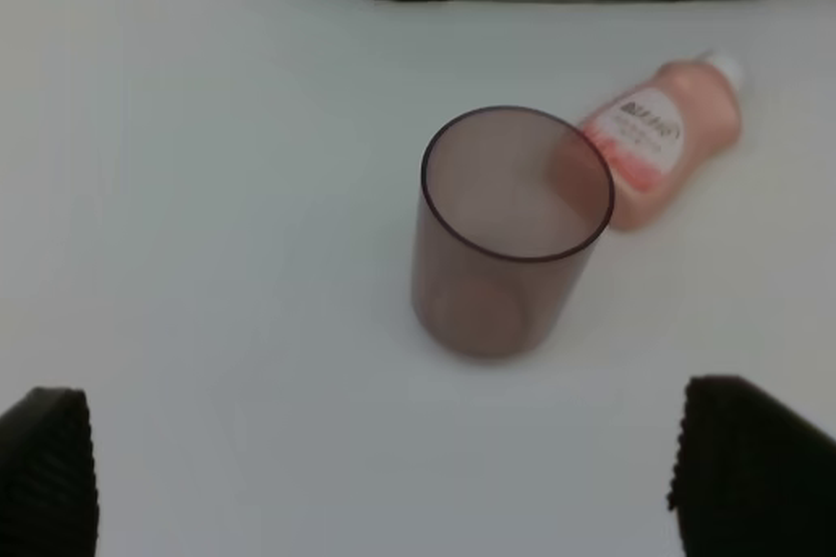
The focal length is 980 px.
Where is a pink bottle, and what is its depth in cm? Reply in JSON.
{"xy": [679, 119], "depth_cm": 44.2}
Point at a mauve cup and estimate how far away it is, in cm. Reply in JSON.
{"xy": [517, 185], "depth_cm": 38.0}
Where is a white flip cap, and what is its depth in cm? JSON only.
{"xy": [726, 63], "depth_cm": 47.3}
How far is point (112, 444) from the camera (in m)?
0.376
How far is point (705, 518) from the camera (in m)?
0.114
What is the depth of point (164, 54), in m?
0.502
